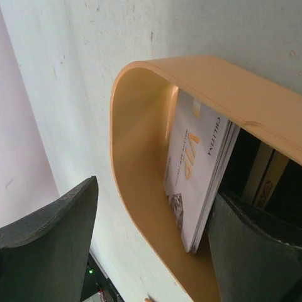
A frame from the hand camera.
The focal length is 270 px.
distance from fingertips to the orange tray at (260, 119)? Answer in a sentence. The fingertips are 8.3 cm from the orange tray at (260, 119).
